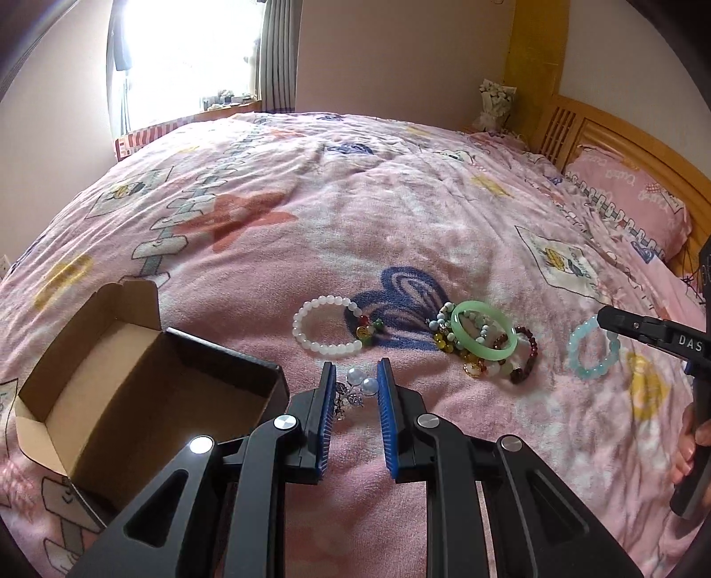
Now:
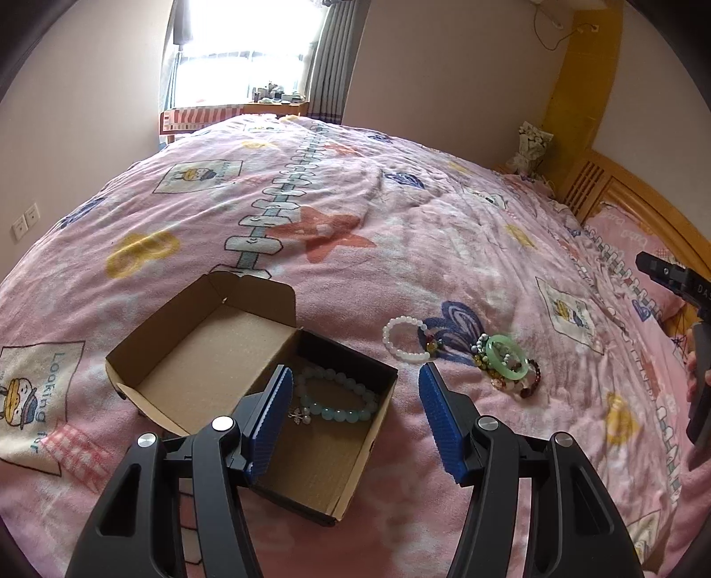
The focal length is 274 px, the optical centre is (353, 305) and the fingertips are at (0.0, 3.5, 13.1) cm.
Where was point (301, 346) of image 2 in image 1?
[180, 353]
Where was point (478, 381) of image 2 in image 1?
[442, 370]
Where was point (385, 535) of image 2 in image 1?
out of view
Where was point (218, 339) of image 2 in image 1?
[101, 357]
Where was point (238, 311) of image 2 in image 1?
[123, 324]
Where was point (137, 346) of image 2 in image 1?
[37, 376]
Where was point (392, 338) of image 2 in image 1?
[305, 328]
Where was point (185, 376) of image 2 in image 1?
[71, 403]
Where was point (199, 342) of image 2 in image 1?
[89, 363]
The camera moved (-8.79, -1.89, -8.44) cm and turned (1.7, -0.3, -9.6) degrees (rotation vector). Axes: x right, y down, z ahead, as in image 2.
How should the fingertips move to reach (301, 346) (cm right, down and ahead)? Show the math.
Same point in image 1: (180, 353)
Lens distortion: too large to triangulate
Estimated depth: about 26.2 cm
Right of the camera = (x - centre x) * depth / focal length = (301 - 353) * 26.2 / 274 = -5.0 cm
Down from the camera = (y - centre y) * depth / focal length = (346 - 305) * 26.2 / 274 = 3.9 cm
Offset = (right, down, depth) - fingertips = (-5.0, 3.9, 26.2) - (0.0, 3.5, 13.1) = (-5.0, 0.4, 13.1) cm
Between the fingers? no
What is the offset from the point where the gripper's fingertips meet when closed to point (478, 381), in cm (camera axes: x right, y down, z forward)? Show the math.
Same point in image 1: (442, 370)
Lens distortion: too large to triangulate
Estimated depth: about 30.3 cm
Right of the camera: about 15.4 cm
Down from the camera: about 9.3 cm
Offset = (right, down, depth) - fingertips = (15.4, 9.3, 30.3) - (0.0, 3.5, 13.1) = (15.4, 5.8, 17.2) cm
Between the fingers? no
